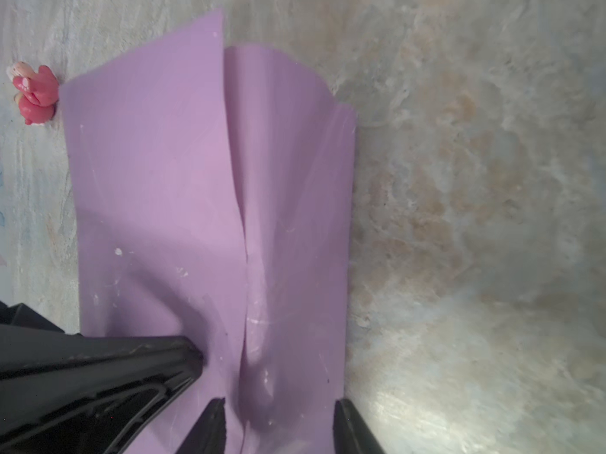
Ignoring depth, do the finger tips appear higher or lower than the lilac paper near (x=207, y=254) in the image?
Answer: lower
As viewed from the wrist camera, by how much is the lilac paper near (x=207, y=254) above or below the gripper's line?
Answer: up: 4.2 cm
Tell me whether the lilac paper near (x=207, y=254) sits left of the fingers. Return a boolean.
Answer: true
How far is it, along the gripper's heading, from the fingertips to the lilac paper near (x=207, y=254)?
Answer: ~2.6 cm
